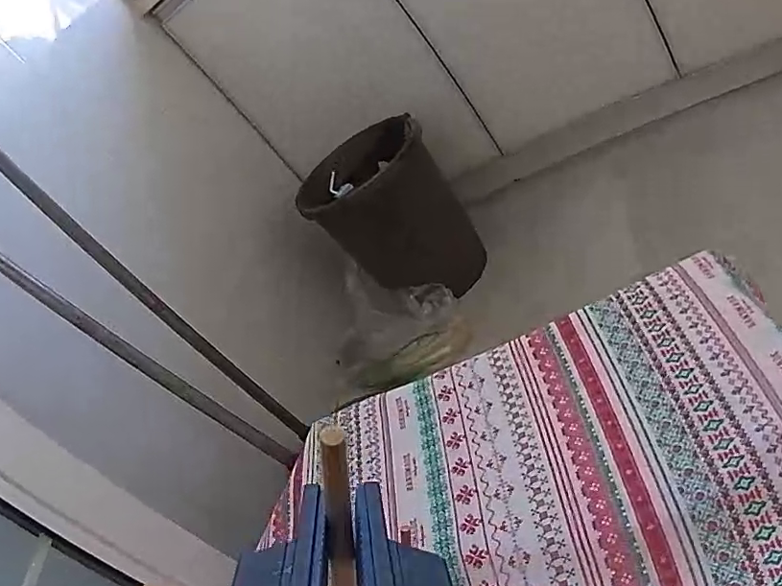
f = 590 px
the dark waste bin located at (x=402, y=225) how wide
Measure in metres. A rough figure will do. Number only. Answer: 0.21
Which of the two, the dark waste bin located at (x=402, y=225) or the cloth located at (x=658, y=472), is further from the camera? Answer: dark waste bin
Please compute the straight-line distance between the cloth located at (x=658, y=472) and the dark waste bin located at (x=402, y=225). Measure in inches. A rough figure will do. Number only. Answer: 27
